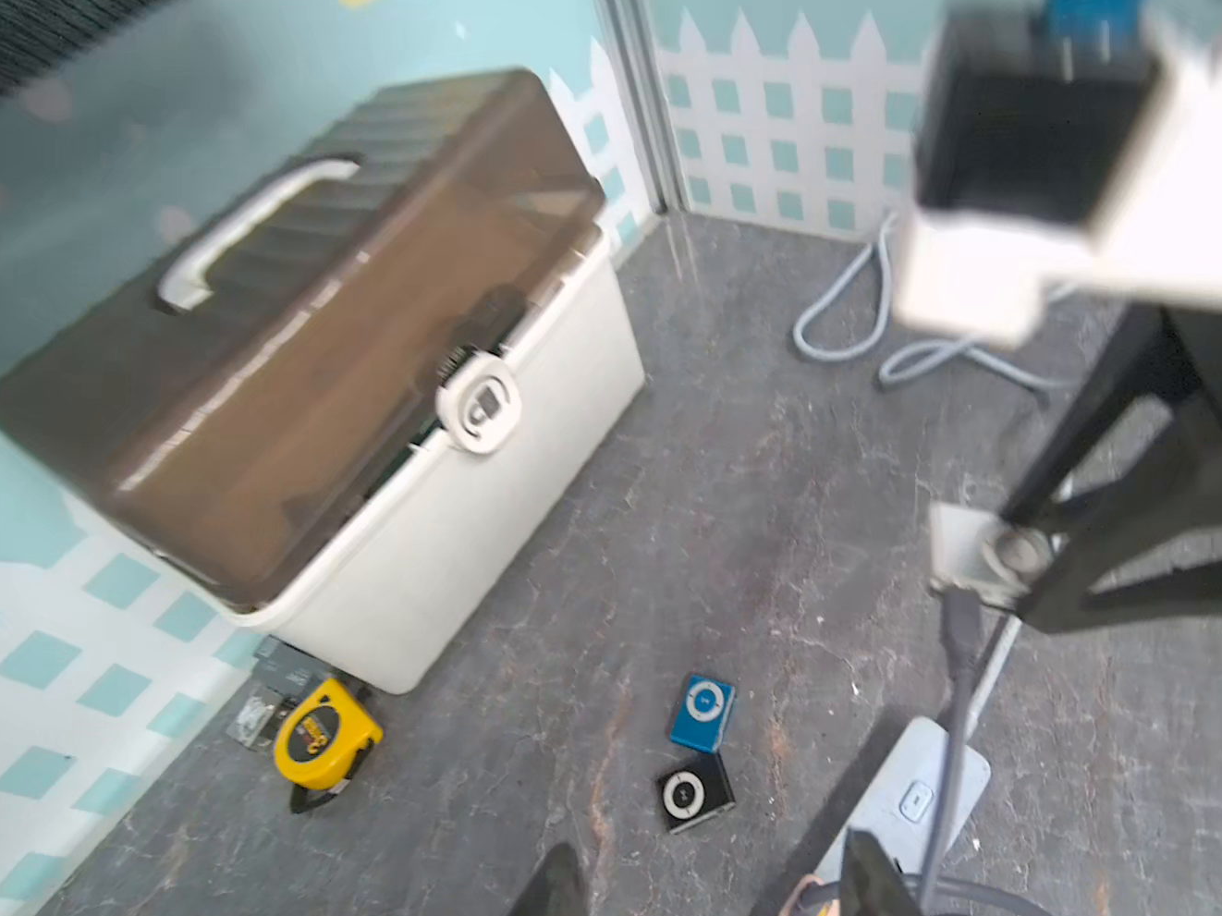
the brown lid len: 30.7 centimeters
sensor-to-brown lid distance: 28.2 centimeters
the brown lid breadth: 17.8 centimeters
